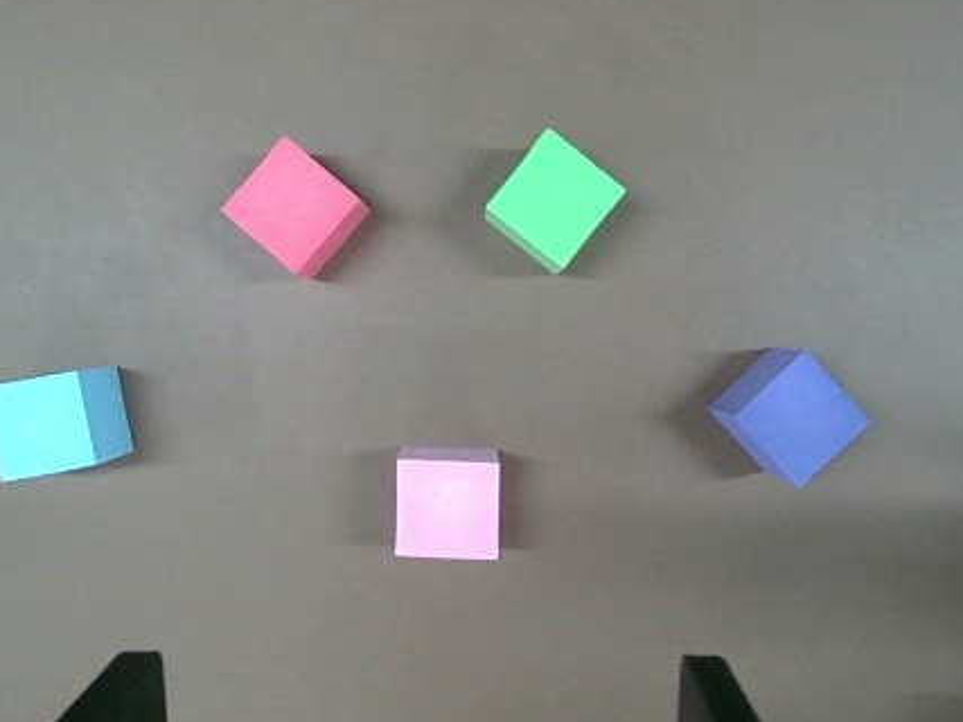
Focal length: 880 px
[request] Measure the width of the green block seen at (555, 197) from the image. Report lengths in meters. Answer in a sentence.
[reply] The span of the green block seen at (555, 197) from edge to edge is 0.059 m.
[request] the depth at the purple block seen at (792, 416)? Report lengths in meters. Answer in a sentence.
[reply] Judging by eye, the purple block seen at (792, 416) is 0.528 m from the camera.
